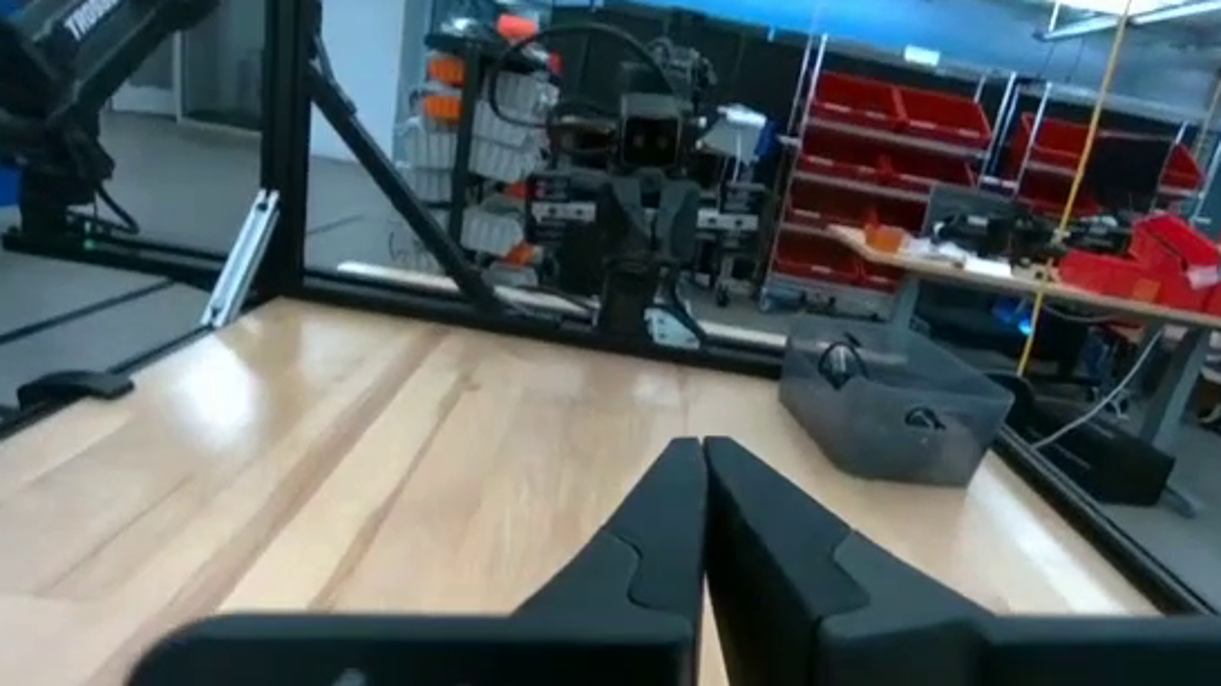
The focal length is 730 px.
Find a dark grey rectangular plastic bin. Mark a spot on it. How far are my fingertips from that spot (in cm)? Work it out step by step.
Where the fingertips would meet: pixel (696, 463), depth ≈ 10.9 cm
Dark grey rectangular plastic bin: pixel (904, 418), depth ≈ 55.0 cm
Forward = object depth - fingertip depth = 55.0 - 10.9 = 44.1 cm
Right of the fingertips ≈ 20.1 cm
Down from the fingertips ≈ 4.1 cm
Total distance = sqrt(forward^2 + right^2 + down^2) = sqrt(44.1^2 + 20.1^2 + 4.1^2) = 48.6 cm
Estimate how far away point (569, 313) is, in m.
0.786
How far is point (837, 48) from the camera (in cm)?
412.5
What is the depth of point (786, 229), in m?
4.126
